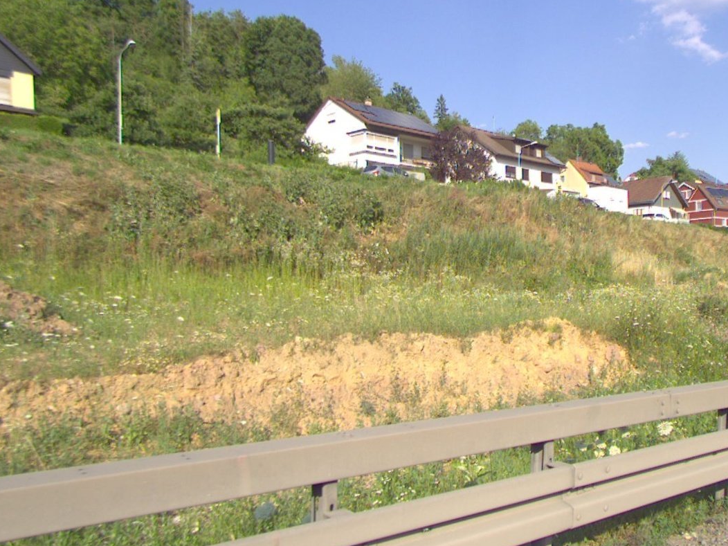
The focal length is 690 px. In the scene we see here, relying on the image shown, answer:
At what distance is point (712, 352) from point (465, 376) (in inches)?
211

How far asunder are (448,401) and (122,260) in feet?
42.6

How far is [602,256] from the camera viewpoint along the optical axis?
32854 mm

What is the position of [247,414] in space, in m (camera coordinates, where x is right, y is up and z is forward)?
(-1.37, -1.64, 8.40)

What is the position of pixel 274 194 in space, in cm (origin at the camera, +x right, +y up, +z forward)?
(-327, 284, 2663)

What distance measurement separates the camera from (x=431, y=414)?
29.0 feet

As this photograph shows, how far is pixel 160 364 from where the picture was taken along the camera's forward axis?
8215mm

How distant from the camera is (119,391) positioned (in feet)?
25.3

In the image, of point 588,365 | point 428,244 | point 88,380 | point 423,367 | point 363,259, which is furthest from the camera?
point 428,244

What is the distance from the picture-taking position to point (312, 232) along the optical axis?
2386 centimetres

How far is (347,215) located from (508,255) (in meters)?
6.73

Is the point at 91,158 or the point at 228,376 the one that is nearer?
the point at 228,376

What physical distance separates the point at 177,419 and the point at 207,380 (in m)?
0.79

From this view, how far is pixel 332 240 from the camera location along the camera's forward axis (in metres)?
24.9

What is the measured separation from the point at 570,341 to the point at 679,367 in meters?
1.94

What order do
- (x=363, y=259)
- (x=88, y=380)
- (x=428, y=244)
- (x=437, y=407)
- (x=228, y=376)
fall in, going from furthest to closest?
(x=428, y=244) > (x=363, y=259) > (x=437, y=407) > (x=228, y=376) > (x=88, y=380)

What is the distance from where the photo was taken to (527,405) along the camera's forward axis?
9.59 metres

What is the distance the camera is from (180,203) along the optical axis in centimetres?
2393

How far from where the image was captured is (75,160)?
2567cm

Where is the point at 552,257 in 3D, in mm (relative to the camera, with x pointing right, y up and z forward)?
(8230, 647, 29143)

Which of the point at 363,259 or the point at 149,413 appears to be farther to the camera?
the point at 363,259

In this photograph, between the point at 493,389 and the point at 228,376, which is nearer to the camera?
the point at 228,376

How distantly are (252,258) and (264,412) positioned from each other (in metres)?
13.9
